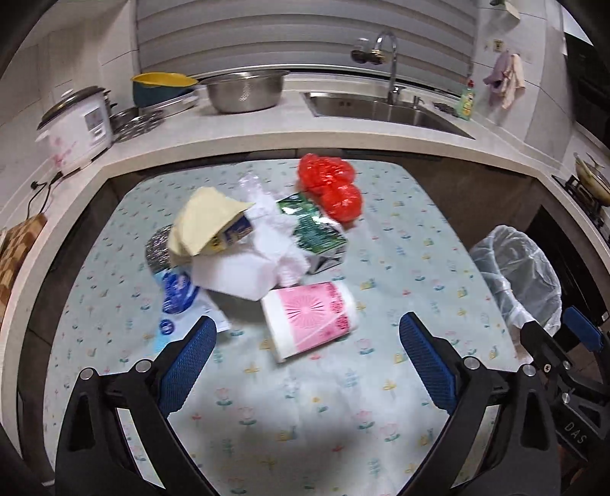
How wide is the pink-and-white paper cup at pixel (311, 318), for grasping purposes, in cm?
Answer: 5.8 centimeters
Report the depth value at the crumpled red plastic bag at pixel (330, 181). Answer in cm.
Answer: 34.2 centimeters
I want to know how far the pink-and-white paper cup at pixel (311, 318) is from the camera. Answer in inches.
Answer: 7.8 inches
